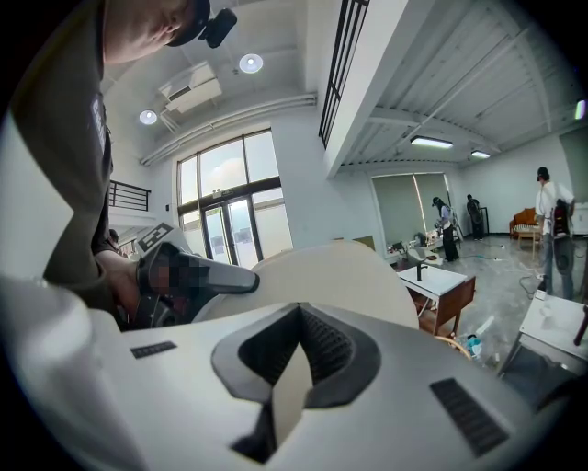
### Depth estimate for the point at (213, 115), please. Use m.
Its depth is about 2.928 metres.

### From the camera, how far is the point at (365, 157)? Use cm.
That's 294.8 centimetres.

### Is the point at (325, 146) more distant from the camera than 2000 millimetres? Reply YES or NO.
YES

